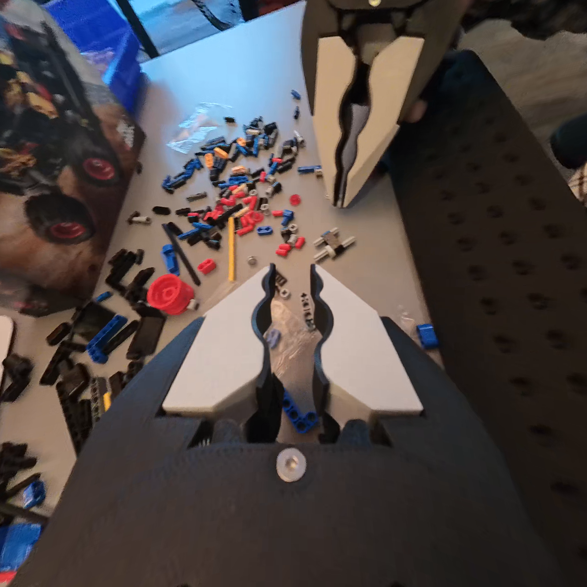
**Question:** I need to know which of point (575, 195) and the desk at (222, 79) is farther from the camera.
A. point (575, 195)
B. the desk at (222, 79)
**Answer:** B

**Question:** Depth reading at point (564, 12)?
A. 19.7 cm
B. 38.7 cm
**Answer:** A

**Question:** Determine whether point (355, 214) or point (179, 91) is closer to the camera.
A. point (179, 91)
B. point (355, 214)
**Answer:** B

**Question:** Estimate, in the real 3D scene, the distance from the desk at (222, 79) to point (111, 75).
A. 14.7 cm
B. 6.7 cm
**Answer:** A

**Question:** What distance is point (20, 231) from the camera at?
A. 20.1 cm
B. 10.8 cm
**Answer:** A

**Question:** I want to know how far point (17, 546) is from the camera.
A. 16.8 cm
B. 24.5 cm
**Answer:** A

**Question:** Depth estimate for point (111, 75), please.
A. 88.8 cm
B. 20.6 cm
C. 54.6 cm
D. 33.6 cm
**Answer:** D

